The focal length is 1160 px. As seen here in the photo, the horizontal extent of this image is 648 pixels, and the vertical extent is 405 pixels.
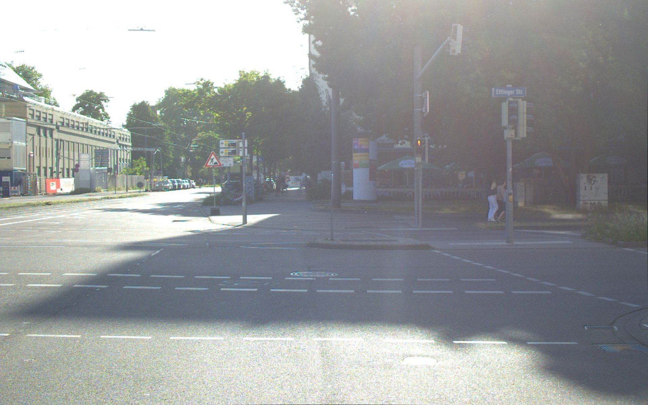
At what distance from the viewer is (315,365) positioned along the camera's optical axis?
988 cm

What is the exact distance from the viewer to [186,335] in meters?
11.7

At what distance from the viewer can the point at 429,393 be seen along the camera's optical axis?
8.81 m

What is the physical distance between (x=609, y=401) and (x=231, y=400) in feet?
9.23

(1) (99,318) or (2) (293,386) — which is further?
(1) (99,318)

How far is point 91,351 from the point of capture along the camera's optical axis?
10571 millimetres

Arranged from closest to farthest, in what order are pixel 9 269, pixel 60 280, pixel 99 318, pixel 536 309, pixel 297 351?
pixel 297 351 → pixel 99 318 → pixel 536 309 → pixel 60 280 → pixel 9 269

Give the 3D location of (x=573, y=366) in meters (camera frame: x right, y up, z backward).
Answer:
(2.24, -1.48, -10.27)

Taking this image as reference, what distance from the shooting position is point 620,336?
12040 mm

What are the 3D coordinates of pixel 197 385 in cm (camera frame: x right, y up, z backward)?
(-96, -144, -895)

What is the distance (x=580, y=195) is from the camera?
48.8 metres

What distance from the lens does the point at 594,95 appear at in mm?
47561

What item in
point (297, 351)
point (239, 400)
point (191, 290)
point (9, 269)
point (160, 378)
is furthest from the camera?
point (9, 269)

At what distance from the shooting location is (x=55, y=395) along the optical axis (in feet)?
27.7

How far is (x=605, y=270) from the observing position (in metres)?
19.7

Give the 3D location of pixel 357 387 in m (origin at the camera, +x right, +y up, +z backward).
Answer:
(0.28, -1.46, -8.96)

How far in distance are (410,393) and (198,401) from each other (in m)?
1.62

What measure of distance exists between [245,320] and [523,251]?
1162 centimetres

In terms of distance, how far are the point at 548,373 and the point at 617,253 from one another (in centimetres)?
1377

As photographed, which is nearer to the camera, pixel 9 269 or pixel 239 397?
pixel 239 397

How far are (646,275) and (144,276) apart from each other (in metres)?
8.17

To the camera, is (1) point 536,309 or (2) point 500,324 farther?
(1) point 536,309

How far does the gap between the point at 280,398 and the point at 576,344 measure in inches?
167
